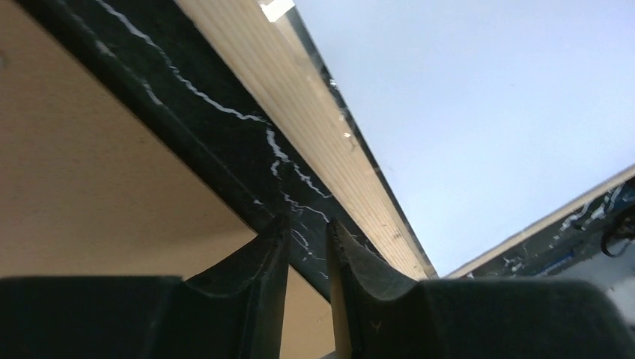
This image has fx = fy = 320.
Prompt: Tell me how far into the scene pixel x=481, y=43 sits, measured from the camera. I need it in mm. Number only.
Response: 128

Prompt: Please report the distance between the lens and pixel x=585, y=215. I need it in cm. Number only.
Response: 32.0

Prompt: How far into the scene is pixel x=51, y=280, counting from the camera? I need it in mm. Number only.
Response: 33

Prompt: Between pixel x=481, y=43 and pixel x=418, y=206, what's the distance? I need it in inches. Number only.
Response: 3.7

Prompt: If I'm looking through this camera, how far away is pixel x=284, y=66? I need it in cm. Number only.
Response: 10.7

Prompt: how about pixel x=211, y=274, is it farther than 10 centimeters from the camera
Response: No.

